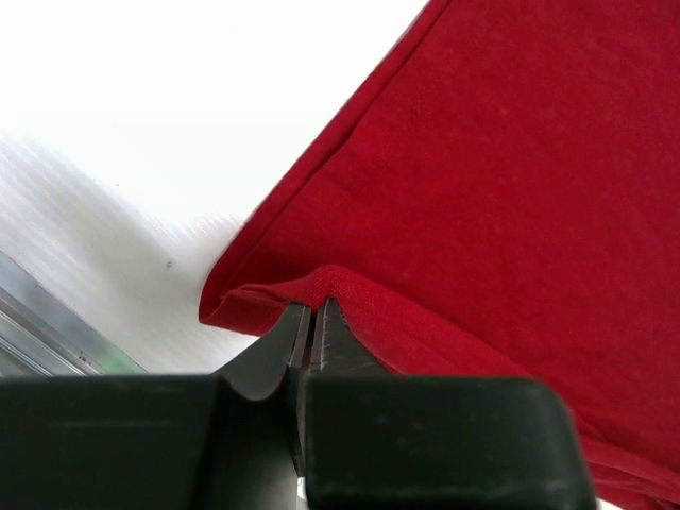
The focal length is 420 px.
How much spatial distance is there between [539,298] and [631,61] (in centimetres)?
13.8

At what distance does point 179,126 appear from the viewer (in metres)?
0.171

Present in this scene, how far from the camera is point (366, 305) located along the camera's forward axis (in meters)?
0.214

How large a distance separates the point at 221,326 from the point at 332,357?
124 mm

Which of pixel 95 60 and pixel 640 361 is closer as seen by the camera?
pixel 95 60

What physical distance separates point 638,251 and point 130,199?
0.978 ft

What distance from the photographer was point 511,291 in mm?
248

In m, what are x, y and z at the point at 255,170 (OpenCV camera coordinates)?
(-0.034, -0.039, 0.185)

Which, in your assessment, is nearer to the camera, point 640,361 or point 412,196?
point 412,196

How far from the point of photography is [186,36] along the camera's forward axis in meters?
0.161

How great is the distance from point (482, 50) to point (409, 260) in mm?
107

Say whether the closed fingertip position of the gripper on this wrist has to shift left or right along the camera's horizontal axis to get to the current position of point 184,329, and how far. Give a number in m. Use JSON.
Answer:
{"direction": "left", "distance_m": 0.066}

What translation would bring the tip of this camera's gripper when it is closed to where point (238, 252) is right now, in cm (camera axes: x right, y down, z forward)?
(-3.8, -2.0, 4.6)

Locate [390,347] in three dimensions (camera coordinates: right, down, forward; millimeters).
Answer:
(32, 48, 226)

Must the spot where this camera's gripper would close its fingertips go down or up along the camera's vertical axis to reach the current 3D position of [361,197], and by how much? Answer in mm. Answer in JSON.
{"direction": "up", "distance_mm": 47}

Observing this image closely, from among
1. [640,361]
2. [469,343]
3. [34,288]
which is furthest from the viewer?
[640,361]

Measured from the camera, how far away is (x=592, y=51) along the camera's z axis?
0.692 feet

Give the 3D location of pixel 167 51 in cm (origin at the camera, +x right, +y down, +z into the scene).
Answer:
(-6.4, -8.1, 16.1)

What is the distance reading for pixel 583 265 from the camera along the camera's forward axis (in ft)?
0.846

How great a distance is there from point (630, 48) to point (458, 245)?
13.6cm

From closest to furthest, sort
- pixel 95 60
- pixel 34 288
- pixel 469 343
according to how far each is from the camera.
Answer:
1. pixel 95 60
2. pixel 34 288
3. pixel 469 343

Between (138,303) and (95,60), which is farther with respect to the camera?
(138,303)

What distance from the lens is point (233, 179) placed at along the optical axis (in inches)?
7.23

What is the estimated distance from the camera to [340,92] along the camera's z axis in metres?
0.184

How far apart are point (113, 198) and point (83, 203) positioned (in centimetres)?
1.2

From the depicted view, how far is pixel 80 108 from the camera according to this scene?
0.159m

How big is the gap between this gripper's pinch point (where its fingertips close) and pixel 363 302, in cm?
6.8
